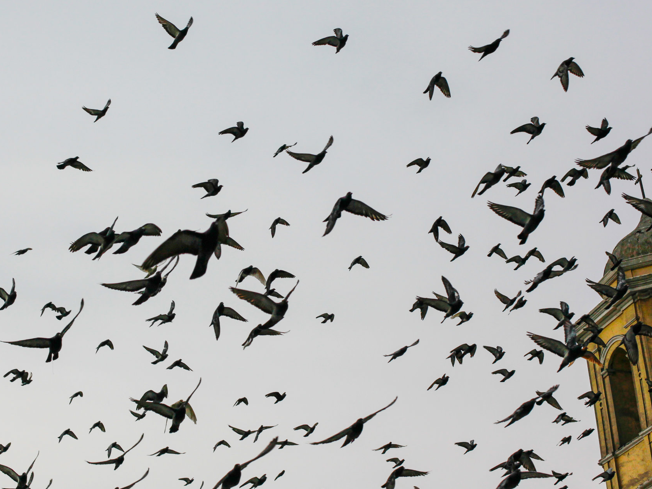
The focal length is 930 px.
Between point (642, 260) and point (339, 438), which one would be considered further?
point (642, 260)

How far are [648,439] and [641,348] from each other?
112 inches

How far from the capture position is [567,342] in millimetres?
15603

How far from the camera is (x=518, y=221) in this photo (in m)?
14.8

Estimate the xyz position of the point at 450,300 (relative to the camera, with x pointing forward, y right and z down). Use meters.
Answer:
(15.70, 2.09, 0.93)

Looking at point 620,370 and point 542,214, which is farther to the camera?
point 620,370

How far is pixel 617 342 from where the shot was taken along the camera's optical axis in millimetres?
31566

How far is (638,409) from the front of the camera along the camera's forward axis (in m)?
30.5

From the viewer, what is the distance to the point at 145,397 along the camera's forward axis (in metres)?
15.6

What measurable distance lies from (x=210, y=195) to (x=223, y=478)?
228 inches

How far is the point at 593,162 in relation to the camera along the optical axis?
15.2 m

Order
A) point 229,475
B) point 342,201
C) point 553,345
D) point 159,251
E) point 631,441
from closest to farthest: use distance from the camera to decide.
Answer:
point 159,251, point 229,475, point 342,201, point 553,345, point 631,441

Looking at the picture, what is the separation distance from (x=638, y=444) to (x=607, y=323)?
14.7 feet

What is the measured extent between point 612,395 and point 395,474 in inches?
678

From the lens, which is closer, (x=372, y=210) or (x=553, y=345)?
(x=372, y=210)

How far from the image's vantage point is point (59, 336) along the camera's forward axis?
486 inches

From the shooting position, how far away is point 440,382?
1797cm

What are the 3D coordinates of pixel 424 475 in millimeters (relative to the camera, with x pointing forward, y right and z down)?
(15989, 1675, 3944)

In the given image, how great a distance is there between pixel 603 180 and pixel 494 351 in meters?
4.71

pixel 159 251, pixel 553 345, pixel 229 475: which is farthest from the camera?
pixel 553 345

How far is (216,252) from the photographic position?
10100mm

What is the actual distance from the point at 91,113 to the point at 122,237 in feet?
9.07

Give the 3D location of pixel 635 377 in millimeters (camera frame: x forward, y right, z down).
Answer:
(30896, 10128, 4347)
